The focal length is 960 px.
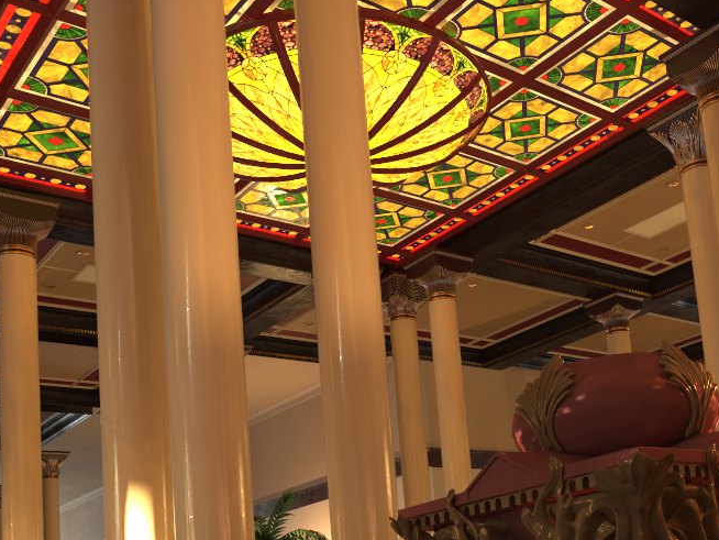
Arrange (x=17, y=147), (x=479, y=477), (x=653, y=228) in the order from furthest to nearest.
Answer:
(x=653, y=228)
(x=17, y=147)
(x=479, y=477)

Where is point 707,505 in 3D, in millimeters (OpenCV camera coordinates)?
(400, 262, 1033)

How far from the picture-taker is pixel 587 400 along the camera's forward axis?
3.92 ft

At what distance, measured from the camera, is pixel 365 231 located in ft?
17.2

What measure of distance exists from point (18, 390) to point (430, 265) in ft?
16.3

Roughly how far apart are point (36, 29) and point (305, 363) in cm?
1022

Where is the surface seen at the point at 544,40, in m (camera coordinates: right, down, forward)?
(1.59, -1.96, 8.76)

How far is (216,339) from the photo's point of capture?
14.8 ft

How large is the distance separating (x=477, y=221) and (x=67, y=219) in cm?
461

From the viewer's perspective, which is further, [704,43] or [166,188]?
[704,43]

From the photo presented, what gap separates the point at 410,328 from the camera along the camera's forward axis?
501 inches

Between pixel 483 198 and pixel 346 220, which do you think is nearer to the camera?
pixel 346 220

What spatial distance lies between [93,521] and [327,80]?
83.5 feet

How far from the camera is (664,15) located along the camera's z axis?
27.9 feet

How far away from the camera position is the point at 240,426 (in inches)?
174

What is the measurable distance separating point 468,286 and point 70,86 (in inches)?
267

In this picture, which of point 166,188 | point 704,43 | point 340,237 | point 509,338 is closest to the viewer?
point 166,188

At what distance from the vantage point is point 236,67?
28.0 feet

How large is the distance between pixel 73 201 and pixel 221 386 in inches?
281

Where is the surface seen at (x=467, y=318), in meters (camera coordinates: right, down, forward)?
(1.75, 0.76, 15.72)

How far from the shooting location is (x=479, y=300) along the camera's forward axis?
15.0 meters

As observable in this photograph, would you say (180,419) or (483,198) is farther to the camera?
(483,198)

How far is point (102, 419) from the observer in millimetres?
5132
